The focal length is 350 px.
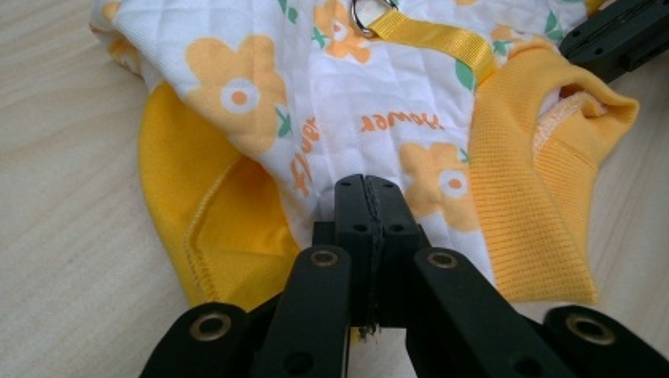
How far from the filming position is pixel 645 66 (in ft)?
0.658

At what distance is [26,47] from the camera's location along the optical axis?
124mm

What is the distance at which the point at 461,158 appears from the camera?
0.097m

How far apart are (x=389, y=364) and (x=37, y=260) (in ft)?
0.333

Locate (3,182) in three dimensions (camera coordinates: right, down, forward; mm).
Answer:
(-99, -2, 103)

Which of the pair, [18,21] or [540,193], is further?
[18,21]

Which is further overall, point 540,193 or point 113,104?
point 113,104

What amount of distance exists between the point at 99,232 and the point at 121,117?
4.2cm

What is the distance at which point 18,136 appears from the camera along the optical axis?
110 millimetres

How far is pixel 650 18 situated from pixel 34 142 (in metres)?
0.233

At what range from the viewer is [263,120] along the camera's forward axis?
0.082 meters

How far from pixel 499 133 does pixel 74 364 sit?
132 millimetres

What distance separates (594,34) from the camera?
14.9cm

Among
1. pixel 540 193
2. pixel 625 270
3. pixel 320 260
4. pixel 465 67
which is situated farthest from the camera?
pixel 625 270

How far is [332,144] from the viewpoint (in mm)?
100

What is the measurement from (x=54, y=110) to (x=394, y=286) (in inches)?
4.91

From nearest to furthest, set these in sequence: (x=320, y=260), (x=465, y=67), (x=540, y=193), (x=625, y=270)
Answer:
(x=320, y=260) < (x=540, y=193) < (x=465, y=67) < (x=625, y=270)

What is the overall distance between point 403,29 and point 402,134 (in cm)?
5.7

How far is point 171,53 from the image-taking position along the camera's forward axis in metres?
0.081

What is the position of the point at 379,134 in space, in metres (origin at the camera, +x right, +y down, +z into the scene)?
(0.013, -0.016, 0.099)

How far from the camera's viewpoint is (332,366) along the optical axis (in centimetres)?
4.7

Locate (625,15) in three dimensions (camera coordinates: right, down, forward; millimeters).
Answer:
(124, -74, 147)

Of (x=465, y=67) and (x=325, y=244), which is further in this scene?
(x=465, y=67)
